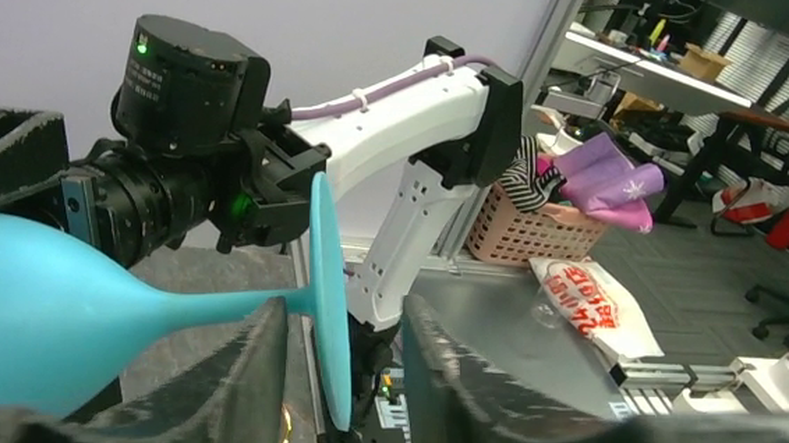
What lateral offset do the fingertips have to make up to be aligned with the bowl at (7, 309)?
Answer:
9.1cm to the left
